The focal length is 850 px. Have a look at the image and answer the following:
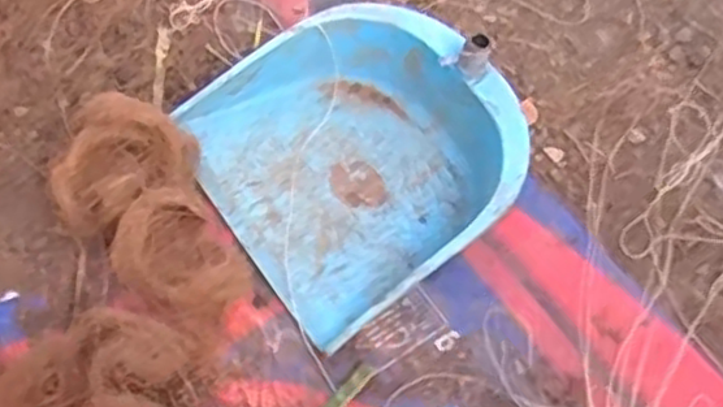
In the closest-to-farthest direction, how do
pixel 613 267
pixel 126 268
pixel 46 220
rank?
pixel 126 268, pixel 46 220, pixel 613 267

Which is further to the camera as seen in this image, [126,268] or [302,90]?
[302,90]

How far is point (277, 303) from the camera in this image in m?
0.684

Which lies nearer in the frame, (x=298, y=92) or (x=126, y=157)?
(x=126, y=157)

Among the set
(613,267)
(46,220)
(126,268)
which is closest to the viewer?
(126,268)

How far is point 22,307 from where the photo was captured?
637 mm

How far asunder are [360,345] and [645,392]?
0.207 m

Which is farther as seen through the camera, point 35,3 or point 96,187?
point 35,3

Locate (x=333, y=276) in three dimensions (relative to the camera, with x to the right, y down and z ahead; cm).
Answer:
(-2.3, 5.8, 68.4)

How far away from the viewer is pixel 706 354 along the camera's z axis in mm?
722

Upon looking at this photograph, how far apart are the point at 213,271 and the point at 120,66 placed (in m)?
0.225

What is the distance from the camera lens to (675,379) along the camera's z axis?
2.269 ft

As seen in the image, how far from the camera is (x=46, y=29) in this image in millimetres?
712

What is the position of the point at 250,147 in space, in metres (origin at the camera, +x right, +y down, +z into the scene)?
(-0.097, -0.049, 0.732)

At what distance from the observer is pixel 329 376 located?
647 millimetres

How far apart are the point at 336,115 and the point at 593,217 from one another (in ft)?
0.791

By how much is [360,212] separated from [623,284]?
22.2 cm

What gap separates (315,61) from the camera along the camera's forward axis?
754 mm

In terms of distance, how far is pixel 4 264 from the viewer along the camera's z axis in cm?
65.1

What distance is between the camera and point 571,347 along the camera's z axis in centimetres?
69.3

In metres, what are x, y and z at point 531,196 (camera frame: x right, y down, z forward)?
(0.146, -0.006, 0.764)

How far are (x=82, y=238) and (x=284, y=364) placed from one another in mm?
186

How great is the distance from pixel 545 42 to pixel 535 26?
0.023 meters
